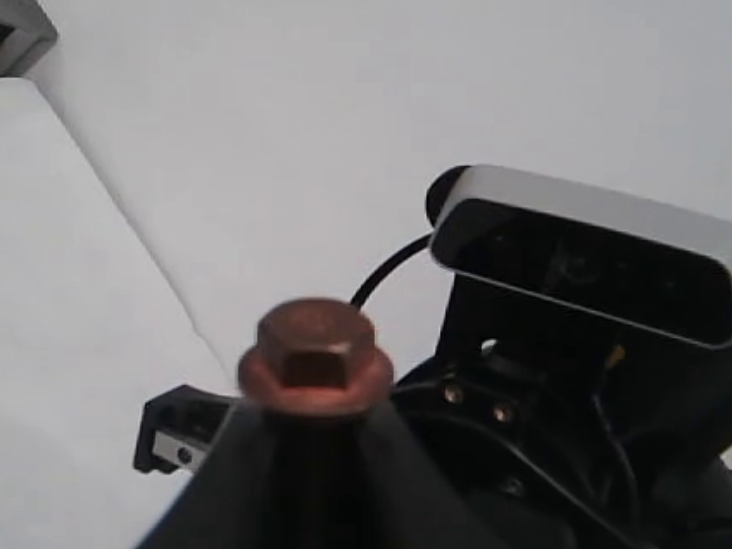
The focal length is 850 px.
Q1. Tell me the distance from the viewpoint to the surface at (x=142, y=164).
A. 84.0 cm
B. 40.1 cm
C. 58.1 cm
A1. A

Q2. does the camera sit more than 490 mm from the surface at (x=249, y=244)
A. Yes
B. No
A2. A

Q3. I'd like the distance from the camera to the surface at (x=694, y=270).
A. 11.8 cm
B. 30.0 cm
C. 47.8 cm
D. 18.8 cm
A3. D

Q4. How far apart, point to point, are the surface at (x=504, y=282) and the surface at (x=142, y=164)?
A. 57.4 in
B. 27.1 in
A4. B

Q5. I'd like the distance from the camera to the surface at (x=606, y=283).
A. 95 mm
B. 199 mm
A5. B

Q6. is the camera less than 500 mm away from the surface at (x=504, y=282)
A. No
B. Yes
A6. B

